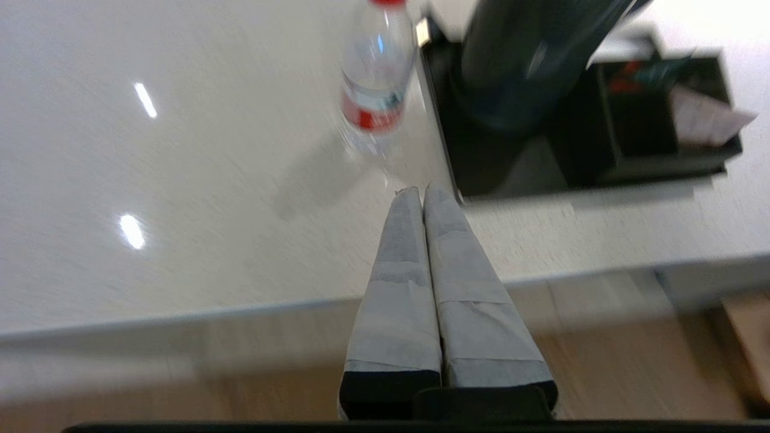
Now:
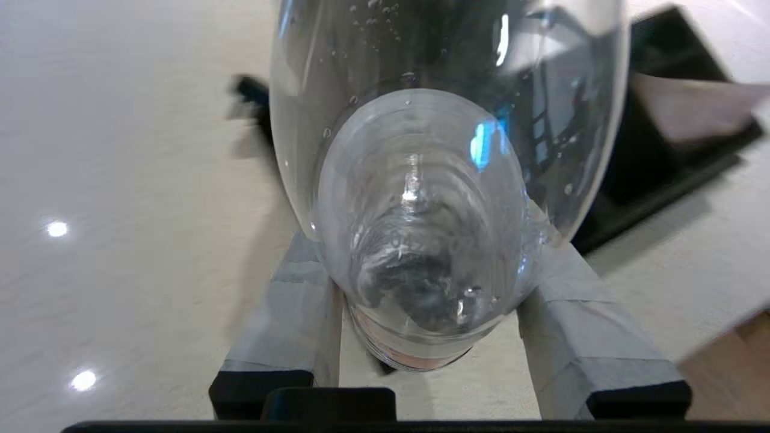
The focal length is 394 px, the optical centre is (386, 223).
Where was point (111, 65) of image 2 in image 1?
out of view
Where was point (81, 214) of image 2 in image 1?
[298, 60]
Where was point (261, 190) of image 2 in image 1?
[408, 84]
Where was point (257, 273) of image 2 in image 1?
[395, 129]
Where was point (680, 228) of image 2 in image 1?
[667, 200]
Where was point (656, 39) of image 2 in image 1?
[700, 70]
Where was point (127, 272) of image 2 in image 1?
[320, 102]
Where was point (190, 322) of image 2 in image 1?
[351, 141]
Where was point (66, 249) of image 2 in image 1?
[287, 77]
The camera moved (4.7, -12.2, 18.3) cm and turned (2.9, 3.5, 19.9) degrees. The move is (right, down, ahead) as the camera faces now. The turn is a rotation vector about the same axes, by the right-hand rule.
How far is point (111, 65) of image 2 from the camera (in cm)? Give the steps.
Same point in image 1: out of view, so can't triangulate
Depth by eye ≈ 39.8 cm
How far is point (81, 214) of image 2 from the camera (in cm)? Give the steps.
Same point in image 1: (298, 60)
Lens distortion: small
With the camera's turn undone = (298, 60) rotated by (-2.9, -3.5, -19.9) degrees = (227, 123)
Disparity in x = 227 - 81 = 146 px
Pixels from centre = 227 - 386 = -159 px
Depth = (focal length × move right - pixels from centre × move ahead) / disparity = (394 × 4.7 - (-159) × 18.3) / 146 = (1851.8 - (-2909.7)) / 146 = 4761.5 / 146 = 32.6 cm
